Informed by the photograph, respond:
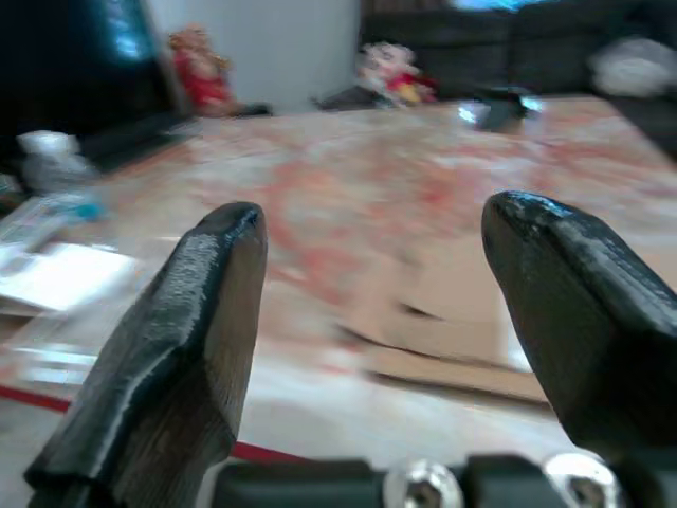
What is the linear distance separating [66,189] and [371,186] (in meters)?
0.355

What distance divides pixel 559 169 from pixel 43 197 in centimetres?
60.9

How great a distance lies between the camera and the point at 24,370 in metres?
0.325

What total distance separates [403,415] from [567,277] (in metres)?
0.208

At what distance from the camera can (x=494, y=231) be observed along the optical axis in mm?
92

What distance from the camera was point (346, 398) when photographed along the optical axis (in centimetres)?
26.7

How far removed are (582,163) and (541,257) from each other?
58.4 centimetres

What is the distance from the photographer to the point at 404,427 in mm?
244

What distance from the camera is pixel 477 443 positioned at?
0.229 m

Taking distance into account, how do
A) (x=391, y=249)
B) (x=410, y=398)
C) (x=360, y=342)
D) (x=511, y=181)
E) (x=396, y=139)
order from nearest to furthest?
(x=410, y=398), (x=360, y=342), (x=391, y=249), (x=511, y=181), (x=396, y=139)

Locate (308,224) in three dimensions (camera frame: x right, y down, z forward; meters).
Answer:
(-0.028, -0.026, 0.492)

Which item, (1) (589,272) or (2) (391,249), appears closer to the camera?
(1) (589,272)

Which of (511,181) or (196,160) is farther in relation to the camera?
(196,160)

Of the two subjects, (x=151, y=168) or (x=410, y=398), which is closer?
(x=410, y=398)

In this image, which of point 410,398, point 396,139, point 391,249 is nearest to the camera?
point 410,398

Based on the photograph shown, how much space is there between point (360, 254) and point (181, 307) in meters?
0.364

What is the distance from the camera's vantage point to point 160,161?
2.801 feet

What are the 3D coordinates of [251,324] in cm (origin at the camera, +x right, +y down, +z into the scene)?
(-1.5, 1.4, 7.7)

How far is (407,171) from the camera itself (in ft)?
2.005

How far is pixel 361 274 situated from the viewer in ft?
1.270

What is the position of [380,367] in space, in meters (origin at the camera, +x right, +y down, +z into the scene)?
(0.031, 0.080, 0.284)

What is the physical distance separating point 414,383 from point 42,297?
1.058 ft

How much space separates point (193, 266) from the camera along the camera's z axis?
2.55 inches
